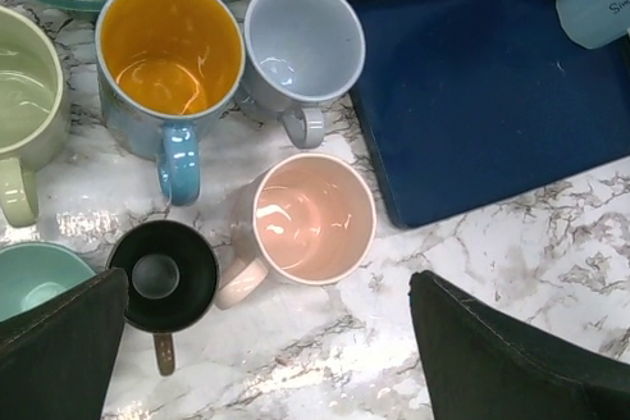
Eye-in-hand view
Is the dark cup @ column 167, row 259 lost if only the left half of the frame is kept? no
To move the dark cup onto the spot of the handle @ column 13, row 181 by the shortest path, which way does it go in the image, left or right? left
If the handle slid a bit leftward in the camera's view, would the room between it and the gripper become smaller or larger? larger
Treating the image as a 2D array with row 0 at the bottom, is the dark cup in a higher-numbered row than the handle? no
